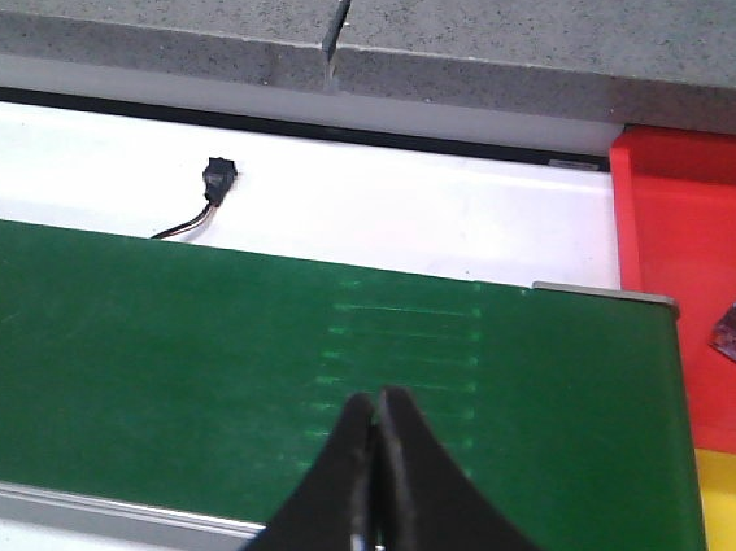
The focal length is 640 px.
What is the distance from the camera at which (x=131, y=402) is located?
317 millimetres

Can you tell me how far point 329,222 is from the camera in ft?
1.57

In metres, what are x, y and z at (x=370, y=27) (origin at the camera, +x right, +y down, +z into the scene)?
(0.002, -0.181, 0.465)

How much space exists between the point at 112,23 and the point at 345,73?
173mm

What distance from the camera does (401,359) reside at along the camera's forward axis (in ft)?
1.08

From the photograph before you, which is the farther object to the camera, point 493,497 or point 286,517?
point 493,497

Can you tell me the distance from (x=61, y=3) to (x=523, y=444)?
0.45m

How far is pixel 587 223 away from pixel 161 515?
34.9 centimetres

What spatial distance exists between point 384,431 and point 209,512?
0.723ft

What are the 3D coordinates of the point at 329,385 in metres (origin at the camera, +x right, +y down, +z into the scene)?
(-0.020, 0.055, 0.322)

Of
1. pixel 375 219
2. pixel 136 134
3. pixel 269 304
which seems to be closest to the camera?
pixel 269 304

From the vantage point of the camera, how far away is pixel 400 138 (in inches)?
20.99

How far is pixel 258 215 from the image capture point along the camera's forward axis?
48.1cm

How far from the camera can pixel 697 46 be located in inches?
17.80

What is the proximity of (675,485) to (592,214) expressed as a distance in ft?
0.78

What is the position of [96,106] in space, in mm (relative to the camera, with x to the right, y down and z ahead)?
(-234, -146, 555)

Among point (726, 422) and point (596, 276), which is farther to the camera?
point (596, 276)

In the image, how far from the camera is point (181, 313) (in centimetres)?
34.7

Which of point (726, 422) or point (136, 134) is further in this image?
point (136, 134)

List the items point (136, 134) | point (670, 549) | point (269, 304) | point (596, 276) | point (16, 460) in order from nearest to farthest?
1. point (670, 549)
2. point (16, 460)
3. point (269, 304)
4. point (596, 276)
5. point (136, 134)

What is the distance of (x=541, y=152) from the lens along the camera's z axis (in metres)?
0.52

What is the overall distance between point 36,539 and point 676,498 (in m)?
0.32

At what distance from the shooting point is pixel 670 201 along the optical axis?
0.49 m
